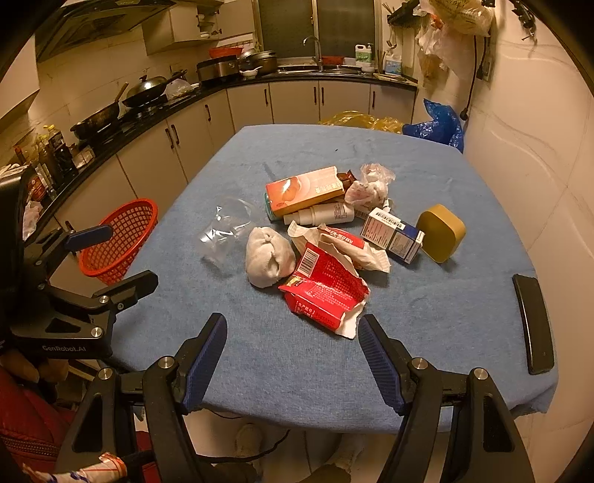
**Question:** Give the pixel coordinates of the yellow case.
**Answer:** x=442, y=232

**Question:** Point to a white wad, then give the depth in inches.
**Answer:** x=269, y=258, 9 inches

**Question:** Give a pixel on the orange carton, and its distance along the optical axis in inches.
**Answer:** x=304, y=190, 12 inches

**Question:** From the camera, how far is the torn red wrapper at x=323, y=294 in inches? No need to be exact.
**Answer:** 9

